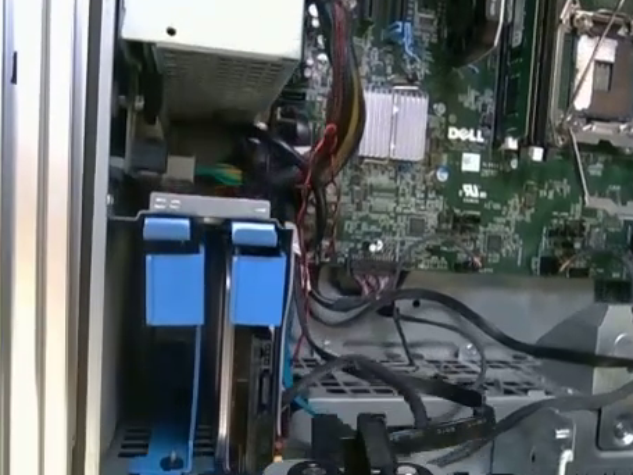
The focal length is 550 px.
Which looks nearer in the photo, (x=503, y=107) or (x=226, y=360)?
(x=226, y=360)

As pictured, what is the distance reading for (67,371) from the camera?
0.335 meters

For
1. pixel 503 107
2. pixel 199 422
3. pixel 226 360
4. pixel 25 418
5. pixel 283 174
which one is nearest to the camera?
pixel 226 360

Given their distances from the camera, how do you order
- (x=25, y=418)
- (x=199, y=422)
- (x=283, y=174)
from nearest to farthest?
1. (x=199, y=422)
2. (x=283, y=174)
3. (x=25, y=418)

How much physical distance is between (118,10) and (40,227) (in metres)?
0.190

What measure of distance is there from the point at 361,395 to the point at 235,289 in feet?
0.388

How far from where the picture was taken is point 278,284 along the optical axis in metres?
0.206

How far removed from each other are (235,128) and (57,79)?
112 millimetres

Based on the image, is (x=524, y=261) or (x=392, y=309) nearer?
(x=392, y=309)

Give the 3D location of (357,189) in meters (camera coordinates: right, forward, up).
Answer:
(0.026, 0.355, 0.030)

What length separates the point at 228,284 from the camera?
0.677 feet

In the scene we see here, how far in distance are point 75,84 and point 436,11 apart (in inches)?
9.16

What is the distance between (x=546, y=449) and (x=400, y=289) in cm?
13.9

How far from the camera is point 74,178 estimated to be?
33.6 centimetres

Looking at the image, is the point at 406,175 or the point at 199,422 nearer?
the point at 199,422

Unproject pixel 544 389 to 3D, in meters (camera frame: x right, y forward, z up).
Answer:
(0.133, 0.318, -0.089)

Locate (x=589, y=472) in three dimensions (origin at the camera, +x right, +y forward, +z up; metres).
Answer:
(0.158, 0.311, -0.136)

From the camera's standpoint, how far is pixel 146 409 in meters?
0.301

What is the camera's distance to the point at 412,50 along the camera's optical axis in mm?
362

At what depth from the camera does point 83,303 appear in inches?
7.28

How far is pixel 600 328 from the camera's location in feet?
1.024

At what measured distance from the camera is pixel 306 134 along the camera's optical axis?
32.2 centimetres

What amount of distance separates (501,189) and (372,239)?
100 mm
